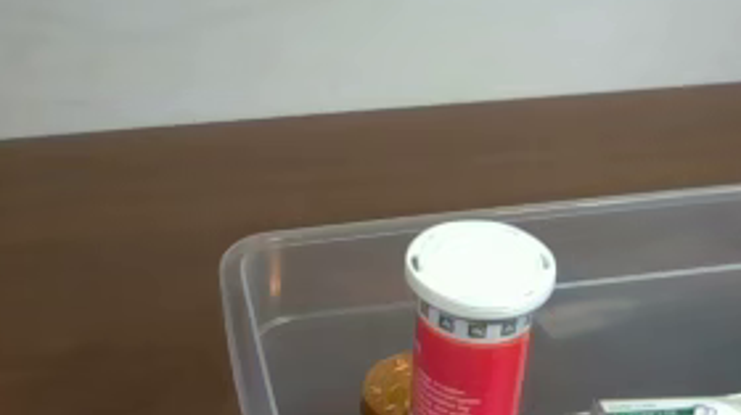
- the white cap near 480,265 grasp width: 0.03 metres.
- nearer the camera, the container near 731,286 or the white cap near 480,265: The white cap.
